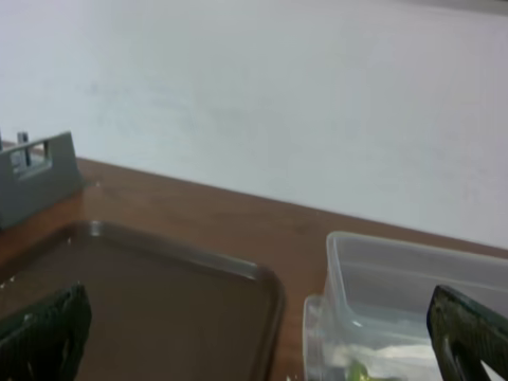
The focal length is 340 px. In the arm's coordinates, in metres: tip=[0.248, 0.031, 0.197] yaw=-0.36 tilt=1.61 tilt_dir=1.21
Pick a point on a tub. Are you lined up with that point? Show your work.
Tub: pixel (416, 286)
Where the gripper would land, going straight down: below the picture
Gap right in the picture ≈ 0.189 m
Gap up in the picture ≈ 0.225 m
Picture right, in the arm's axes = (cos(yaw), sin(yaw)) = (cos(-0.36), sin(-0.36)) = (0.936, -0.352)
Picture up, in the arm's axes = (-sin(yaw), cos(yaw)) = (0.352, 0.936)
Move = gap right * picture right + gap up * picture up = 0.189 * (0.936, -0.352) + 0.225 * (0.352, 0.936) = (0.256, 0.144) m
Goal = tip + move = (0.248, 0.031) + (0.256, 0.144) = (0.504, 0.175) m
Distance to move = sqrt(0.256^2 + 0.144^2) = 0.294 m
Lined up (within 0.02 m)? 0.294 >= 0.02, so no
